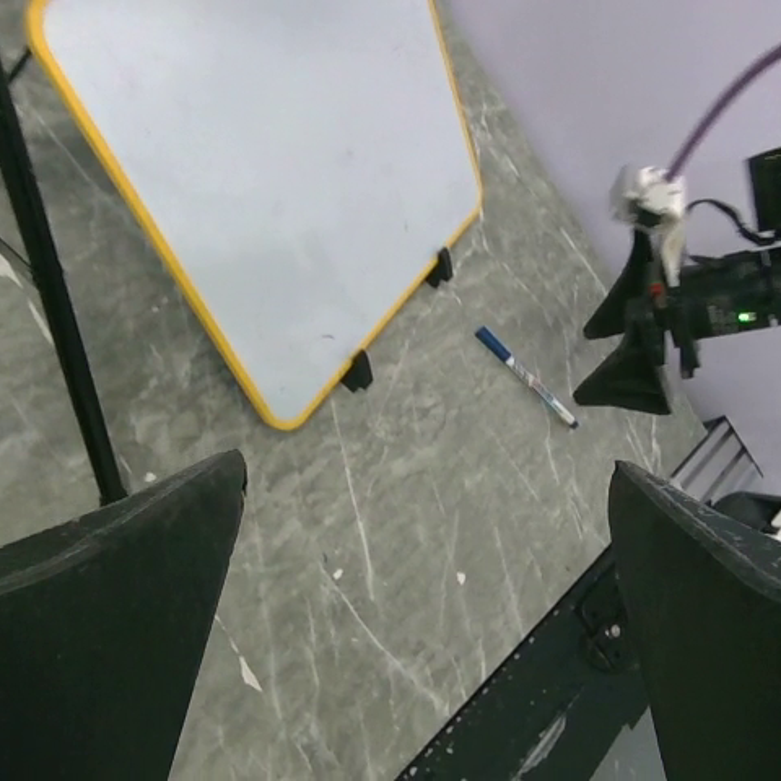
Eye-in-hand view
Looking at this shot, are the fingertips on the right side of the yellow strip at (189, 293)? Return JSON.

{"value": true}

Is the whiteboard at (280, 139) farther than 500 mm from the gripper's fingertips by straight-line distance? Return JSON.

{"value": false}

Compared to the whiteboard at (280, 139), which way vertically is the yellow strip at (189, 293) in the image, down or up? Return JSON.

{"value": "down"}

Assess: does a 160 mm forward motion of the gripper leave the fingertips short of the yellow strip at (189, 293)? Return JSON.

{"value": true}

